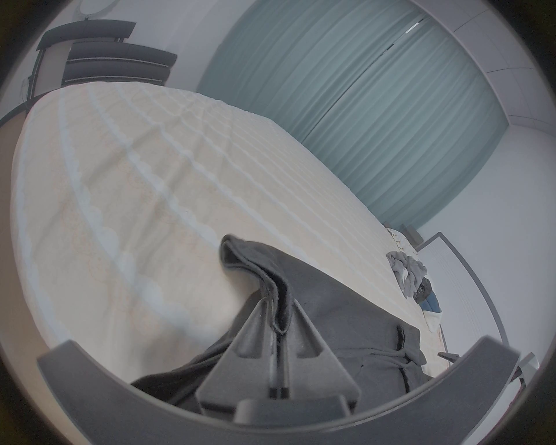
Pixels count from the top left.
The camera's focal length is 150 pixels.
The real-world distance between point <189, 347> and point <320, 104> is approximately 173.1 centimetres.
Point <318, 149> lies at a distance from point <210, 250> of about 155.4 centimetres.
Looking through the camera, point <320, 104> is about 119.5 centimetres away.
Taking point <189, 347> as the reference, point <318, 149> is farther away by 132.6 centimetres.
